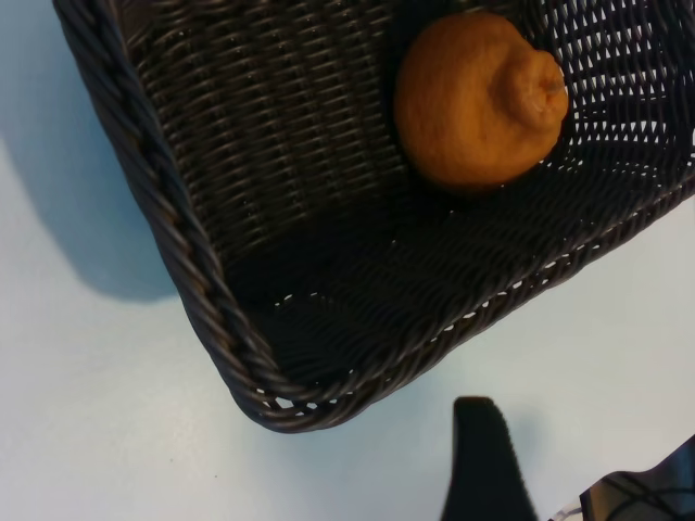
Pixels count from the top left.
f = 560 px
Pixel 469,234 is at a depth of 12.3 in.
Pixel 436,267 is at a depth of 11.3 in.
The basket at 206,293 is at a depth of 7.7 in.
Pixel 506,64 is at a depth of 11.5 in.
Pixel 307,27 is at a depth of 12.0 in.
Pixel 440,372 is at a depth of 14.8 in.
